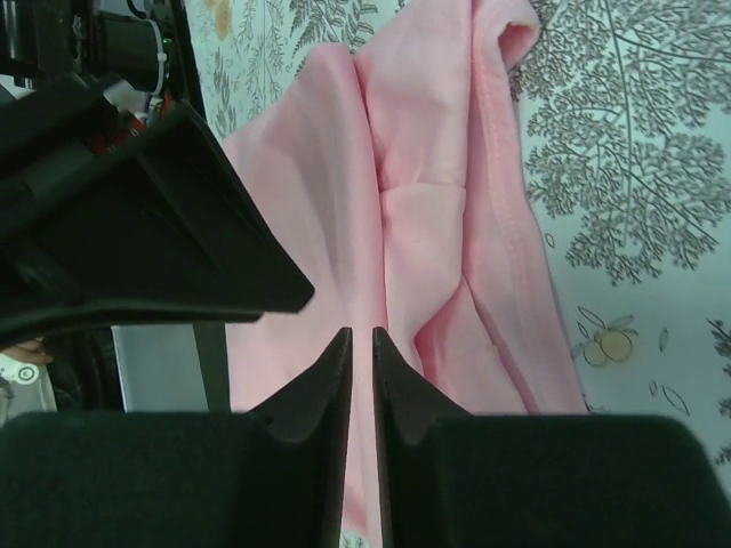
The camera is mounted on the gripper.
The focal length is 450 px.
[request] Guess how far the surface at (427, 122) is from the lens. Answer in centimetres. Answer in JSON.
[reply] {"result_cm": 18}
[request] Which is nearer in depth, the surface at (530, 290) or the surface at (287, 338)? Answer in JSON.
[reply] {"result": "surface at (530, 290)"}
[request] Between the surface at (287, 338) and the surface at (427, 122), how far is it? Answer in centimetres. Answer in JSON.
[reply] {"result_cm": 14}
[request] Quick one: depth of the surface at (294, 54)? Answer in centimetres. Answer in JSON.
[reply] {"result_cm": 27}
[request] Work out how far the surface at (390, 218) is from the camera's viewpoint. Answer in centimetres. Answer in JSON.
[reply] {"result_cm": 20}
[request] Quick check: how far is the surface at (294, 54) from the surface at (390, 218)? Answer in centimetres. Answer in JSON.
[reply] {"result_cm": 14}
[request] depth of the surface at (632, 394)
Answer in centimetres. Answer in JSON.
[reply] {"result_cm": 14}
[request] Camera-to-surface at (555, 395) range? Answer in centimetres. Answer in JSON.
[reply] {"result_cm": 16}
